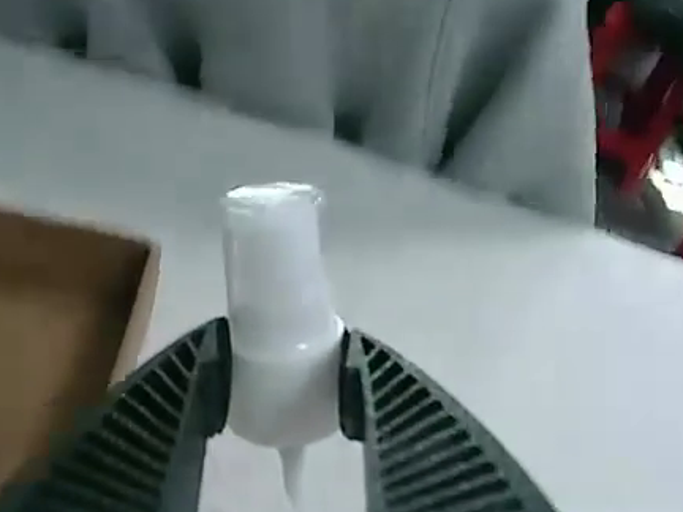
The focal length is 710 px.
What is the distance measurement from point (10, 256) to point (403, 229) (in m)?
0.249

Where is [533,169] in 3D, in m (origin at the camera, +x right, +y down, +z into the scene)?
(0.142, -0.064, 0.529)

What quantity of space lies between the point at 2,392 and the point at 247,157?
226 millimetres

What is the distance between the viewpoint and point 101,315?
0.386 metres

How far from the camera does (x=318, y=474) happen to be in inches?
14.06

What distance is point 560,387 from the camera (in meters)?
0.444

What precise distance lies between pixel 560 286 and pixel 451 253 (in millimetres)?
80

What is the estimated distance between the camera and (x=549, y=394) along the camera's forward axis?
17.21 inches

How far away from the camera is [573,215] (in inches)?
21.40

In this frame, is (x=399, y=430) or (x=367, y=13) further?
(x=367, y=13)

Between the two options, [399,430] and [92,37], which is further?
[92,37]

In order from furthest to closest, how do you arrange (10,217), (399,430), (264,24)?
(264,24), (10,217), (399,430)

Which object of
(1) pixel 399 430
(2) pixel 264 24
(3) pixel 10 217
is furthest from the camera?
(2) pixel 264 24

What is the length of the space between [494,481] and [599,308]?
43.5cm

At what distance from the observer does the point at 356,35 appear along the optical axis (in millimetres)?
493

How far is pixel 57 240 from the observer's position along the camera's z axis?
37.1 cm

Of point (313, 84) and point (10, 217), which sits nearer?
point (10, 217)

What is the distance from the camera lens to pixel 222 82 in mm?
532

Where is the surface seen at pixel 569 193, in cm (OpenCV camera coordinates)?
(16.8, -4.6, 53.2)

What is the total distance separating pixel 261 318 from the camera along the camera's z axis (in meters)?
0.129

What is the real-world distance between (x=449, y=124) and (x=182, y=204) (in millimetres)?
210

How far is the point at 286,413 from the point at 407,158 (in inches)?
16.67

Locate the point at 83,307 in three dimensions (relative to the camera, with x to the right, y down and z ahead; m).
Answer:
(-0.141, 0.028, 0.386)
